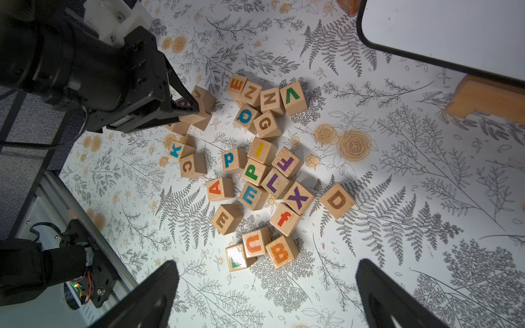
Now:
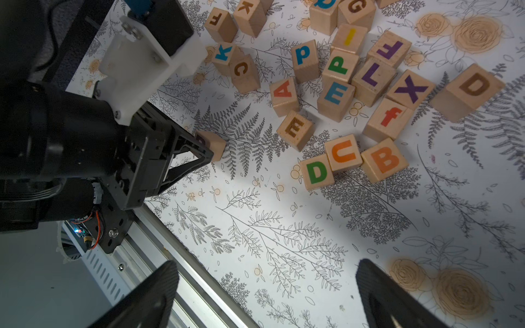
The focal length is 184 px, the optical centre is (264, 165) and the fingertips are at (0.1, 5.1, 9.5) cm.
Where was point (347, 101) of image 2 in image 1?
[257, 201]
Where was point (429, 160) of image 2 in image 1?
[320, 246]
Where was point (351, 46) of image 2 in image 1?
[260, 157]
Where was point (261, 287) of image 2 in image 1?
out of view
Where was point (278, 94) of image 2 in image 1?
[212, 191]
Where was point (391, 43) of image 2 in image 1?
[286, 158]
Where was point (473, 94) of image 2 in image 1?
[335, 207]
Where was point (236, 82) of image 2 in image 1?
[185, 175]
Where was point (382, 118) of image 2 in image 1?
[278, 219]
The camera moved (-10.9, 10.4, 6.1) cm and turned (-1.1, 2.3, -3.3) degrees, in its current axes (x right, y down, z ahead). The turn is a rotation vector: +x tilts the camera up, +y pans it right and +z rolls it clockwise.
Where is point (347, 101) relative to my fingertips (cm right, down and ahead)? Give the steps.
Match in image 1: (257, 201)
Lens distortion: small
With the camera's turn undone = (257, 201) rotated by (1.1, -2.3, 3.3) degrees = (248, 197)
Parallax in x = 248 - 347 = -99 px
Pixels from centre = 248 - 264 = -16 px
Depth = (focal length * move right - pixels from centre * move ahead) / parallax = (184 * (-10.9) - (-16) * 6.1) / (-99) = (-2005.6 - (-97.6)) / (-99) = -1908 / (-99) = 19.3 cm
Right of the camera ≈ 8.7 cm
Down from the camera ≈ -6.3 cm
Offset = (right, down, depth) - fingertips = (8.7, -6.3, 19.3) - (0.1, 5.1, 9.5) = (8.6, -11.4, 9.8) cm
Would closing now pinch that exact spot? no
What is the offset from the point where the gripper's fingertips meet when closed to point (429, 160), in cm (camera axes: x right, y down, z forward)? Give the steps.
Match in image 1: (320, 246)
Lens distortion: small
With the camera's turn undone = (320, 246) rotated by (1.1, -2.3, 3.3) degrees = (307, 244)
Parallax in x = 307 - 429 = -122 px
Pixels from centre = 307 - 264 = 43 px
Depth = (focal length * move right - pixels from centre * move ahead) / parallax = (184 * (-10.9) - 43 * 6.1) / (-122) = (-2005.6 - 262.3) / (-122) = -2267.9 / (-122) = 18.6 cm
Right of the camera = (x - centre x) * depth / focal length = (429 - 264) * 18.6 / 184 = 16.7 cm
Down from the camera = (y - centre y) * depth / focal length = (160 - 165) * 18.6 / 184 = -0.5 cm
Offset = (right, down, depth) - fingertips = (16.7, -0.5, 18.6) - (0.1, 5.1, 9.5) = (16.6, -5.6, 9.1) cm
Would closing now pinch that exact spot? no
